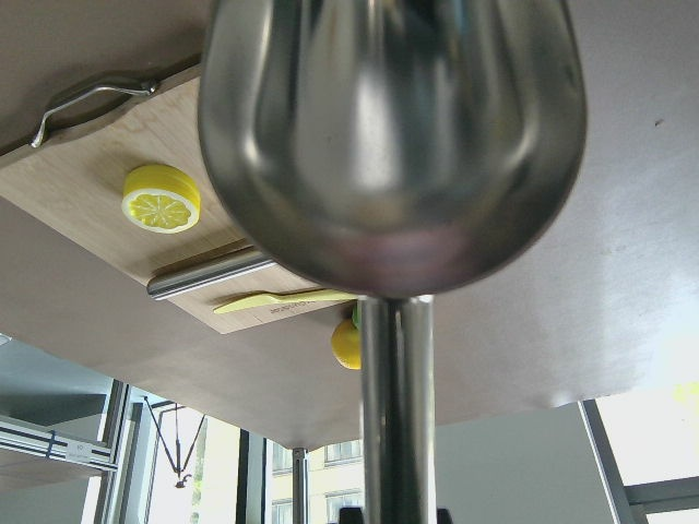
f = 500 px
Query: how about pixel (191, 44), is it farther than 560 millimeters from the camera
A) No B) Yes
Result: A) No
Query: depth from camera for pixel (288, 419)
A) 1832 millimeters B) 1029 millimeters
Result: B) 1029 millimeters
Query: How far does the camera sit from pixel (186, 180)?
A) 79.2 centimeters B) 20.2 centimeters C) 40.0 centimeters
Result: C) 40.0 centimeters
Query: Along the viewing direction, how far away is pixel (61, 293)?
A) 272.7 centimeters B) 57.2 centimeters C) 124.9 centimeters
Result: B) 57.2 centimeters
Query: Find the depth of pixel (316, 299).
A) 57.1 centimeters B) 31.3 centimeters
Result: A) 57.1 centimeters
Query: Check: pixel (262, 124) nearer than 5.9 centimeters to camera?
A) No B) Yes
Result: A) No
